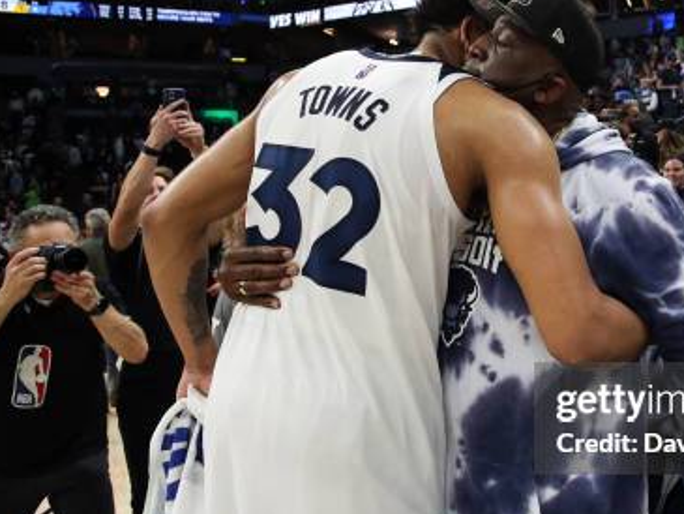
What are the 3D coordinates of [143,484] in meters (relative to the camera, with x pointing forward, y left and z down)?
(3.37, 0.81, 0.94)

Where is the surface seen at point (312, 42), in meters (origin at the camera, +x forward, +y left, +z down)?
(30.78, 1.07, -8.02)

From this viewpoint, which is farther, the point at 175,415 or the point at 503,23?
the point at 175,415

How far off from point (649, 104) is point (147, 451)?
10.7 meters

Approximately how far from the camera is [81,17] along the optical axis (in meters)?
27.0

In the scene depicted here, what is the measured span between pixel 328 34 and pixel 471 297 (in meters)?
30.5

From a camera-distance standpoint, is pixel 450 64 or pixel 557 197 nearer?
pixel 557 197

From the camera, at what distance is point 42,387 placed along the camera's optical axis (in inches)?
112

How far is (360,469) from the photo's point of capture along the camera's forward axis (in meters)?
1.26

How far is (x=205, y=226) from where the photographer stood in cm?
170

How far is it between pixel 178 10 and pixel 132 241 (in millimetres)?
27008

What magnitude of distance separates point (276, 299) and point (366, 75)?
41 centimetres

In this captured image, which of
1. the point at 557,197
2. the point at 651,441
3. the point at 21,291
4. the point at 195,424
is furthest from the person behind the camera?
the point at 21,291

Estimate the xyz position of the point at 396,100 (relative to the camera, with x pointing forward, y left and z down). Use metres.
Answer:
(1.33, -0.09, -0.26)

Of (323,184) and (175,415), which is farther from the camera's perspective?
(175,415)

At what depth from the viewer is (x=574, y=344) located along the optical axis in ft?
3.86

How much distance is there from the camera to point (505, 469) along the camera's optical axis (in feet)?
4.33

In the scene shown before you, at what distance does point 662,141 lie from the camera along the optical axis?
4745mm

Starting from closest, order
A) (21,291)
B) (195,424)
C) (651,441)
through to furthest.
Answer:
(651,441)
(195,424)
(21,291)

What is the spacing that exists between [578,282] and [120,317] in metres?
1.99

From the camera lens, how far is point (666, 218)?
128cm

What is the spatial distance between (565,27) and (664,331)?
54cm

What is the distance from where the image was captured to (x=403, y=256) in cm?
131
